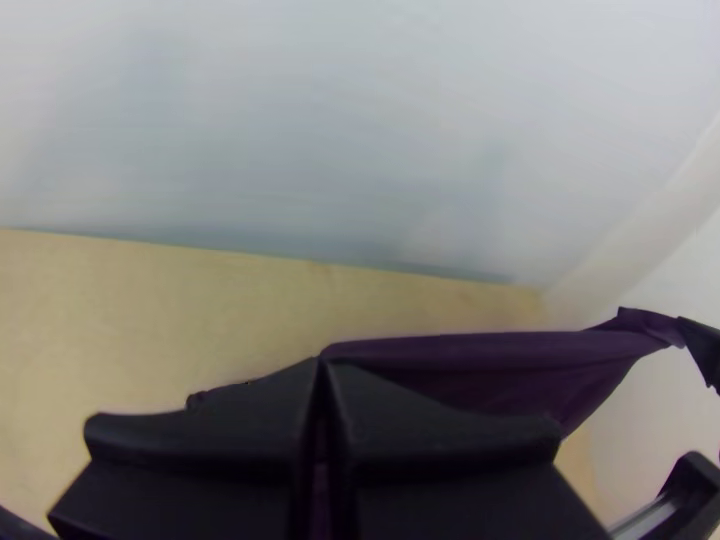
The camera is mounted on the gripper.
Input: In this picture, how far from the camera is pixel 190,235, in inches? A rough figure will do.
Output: about 19 in
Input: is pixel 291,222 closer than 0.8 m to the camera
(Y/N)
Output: Y
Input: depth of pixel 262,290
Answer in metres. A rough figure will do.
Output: about 0.49 m
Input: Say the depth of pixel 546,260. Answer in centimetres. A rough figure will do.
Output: about 77 cm
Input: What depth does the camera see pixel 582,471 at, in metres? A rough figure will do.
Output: about 0.54 m
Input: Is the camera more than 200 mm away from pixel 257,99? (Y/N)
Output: Y
